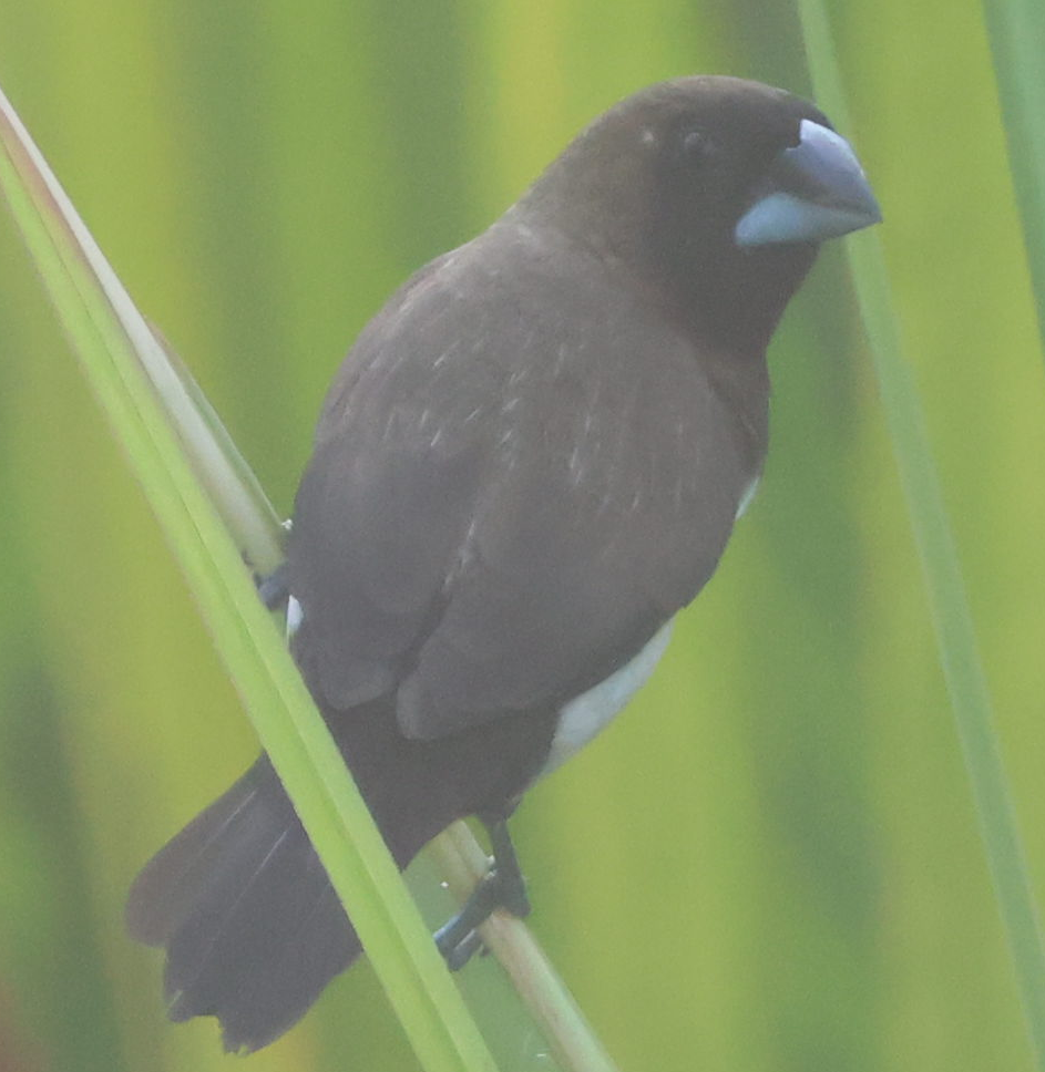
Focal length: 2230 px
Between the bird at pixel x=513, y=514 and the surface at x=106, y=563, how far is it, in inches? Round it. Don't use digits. Three inches.
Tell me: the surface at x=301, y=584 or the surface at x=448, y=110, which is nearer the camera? The surface at x=301, y=584.
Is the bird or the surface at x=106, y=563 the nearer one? The bird.
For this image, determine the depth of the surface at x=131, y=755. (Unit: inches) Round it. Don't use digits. Ten inches.
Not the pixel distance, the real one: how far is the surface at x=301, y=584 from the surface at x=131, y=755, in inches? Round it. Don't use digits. Two inches.
